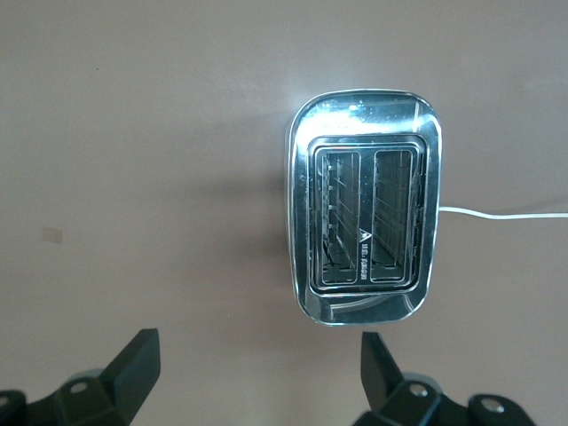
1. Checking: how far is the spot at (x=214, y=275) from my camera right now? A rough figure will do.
~554 mm
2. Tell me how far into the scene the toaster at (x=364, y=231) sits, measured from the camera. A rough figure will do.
~357 mm
